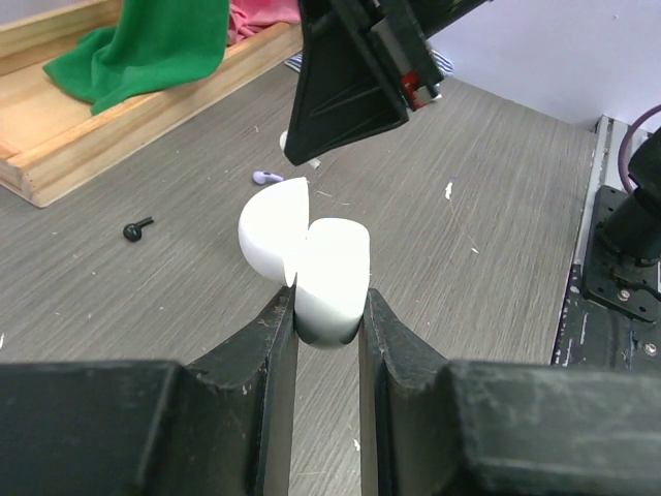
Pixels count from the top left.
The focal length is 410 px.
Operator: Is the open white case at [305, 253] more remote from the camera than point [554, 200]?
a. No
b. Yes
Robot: a
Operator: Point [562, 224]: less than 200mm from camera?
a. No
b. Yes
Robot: a
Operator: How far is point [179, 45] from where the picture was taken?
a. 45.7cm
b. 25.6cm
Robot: a
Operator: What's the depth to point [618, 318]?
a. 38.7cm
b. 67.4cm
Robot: a
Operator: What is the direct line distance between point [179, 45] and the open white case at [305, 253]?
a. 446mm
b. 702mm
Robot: a
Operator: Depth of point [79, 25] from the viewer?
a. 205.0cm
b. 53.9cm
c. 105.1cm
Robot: b
